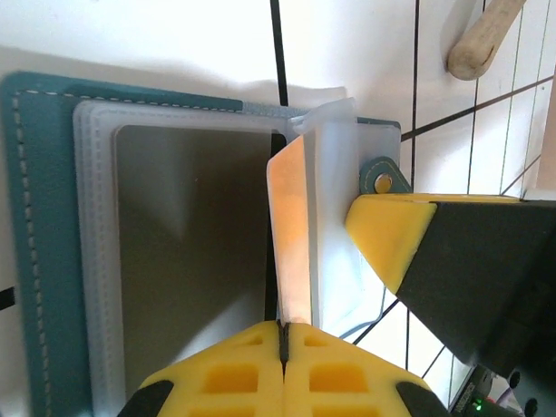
I need the actual distance from pixel x=446, y=160 to pixel x=528, y=101, not the on-screen one. Tell me briefly.
Answer:
I get 22.3 centimetres.
For this image, determine the depth of pixel x=108, y=314. Tell me briefly.
Answer:
Estimated at 7.9 centimetres.
Tell which is farther away: pixel x=135, y=357 or pixel x=446, y=160. Tell me briefly.
Answer:
My answer is pixel x=446, y=160.
Could you estimate how much farther pixel x=528, y=101 is from the camera than pixel x=372, y=152? Tell me briefly.
Answer:
Approximately 22.2 centimetres.
What's the depth to pixel x=24, y=310? Tell me briefly.
Answer:
It's roughly 7.6 centimetres from the lens.
Find the distance between pixel x=509, y=178 and the camera. Tell me briefly.
Answer:
I'd estimate 37.5 centimetres.
